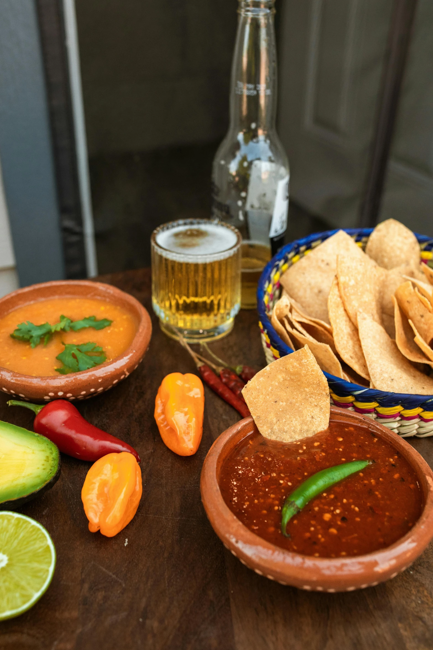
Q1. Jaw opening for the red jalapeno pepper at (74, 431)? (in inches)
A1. approximately 1.0in

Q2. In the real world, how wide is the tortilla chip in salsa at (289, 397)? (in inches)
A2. approximately 2.3in

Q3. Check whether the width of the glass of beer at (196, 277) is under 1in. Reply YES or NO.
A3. NO

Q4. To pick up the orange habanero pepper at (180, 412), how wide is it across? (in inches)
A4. approximately 1.2in

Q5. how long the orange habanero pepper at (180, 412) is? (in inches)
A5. approximately 2.1in

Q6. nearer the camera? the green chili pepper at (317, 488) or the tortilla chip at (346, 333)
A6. the green chili pepper

